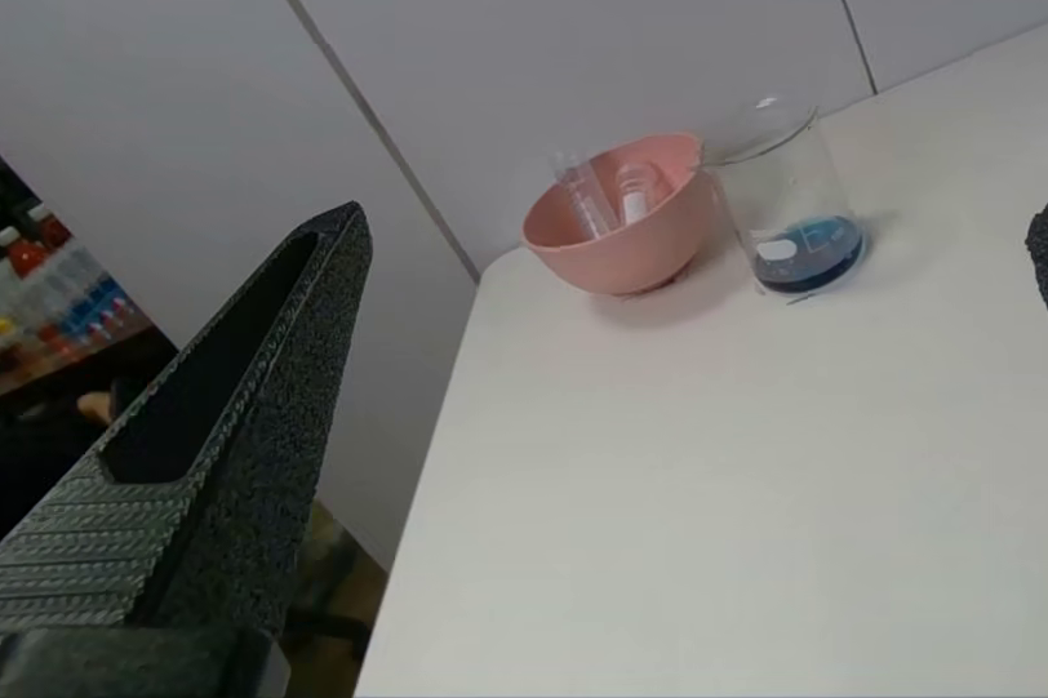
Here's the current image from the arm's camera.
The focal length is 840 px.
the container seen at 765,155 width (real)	6.9 cm
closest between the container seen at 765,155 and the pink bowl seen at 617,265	The container
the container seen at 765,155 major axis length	12.7 cm
